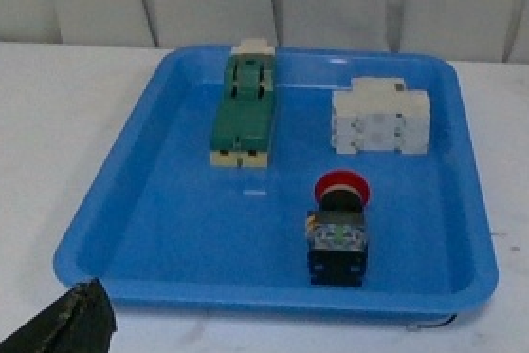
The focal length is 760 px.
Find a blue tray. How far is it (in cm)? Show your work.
Pixel: (179, 232)
Edges: (98, 171), (481, 191)
Size in pixels = sqrt((481 - 98)^2 + (191 - 171)^2) = 384 px
Physical size ≈ 26.3 cm
Depth = focal length * physical size / size in pixels = 760 * 26.3 / 384 = 52.1 cm
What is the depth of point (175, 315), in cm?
45.2
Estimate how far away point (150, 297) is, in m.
0.430
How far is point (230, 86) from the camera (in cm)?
62.2
